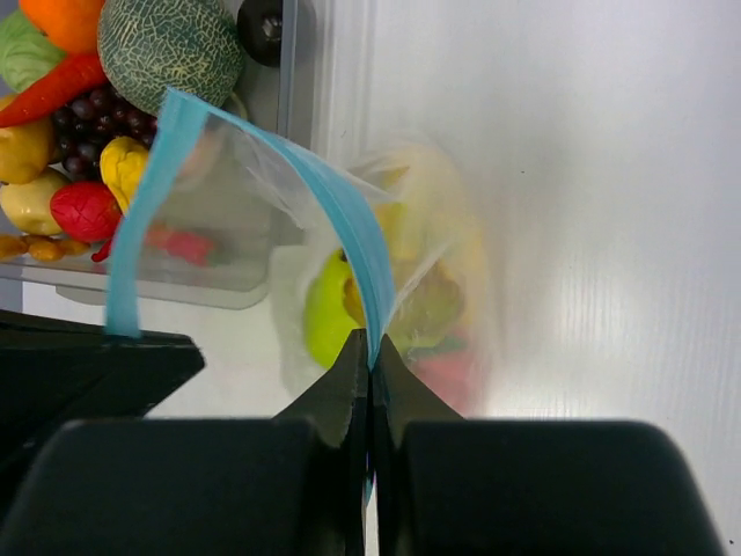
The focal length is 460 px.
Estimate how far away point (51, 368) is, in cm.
15.3
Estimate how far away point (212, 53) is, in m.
0.374
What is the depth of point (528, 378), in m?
0.367
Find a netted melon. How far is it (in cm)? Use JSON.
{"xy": [155, 43], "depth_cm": 35.3}
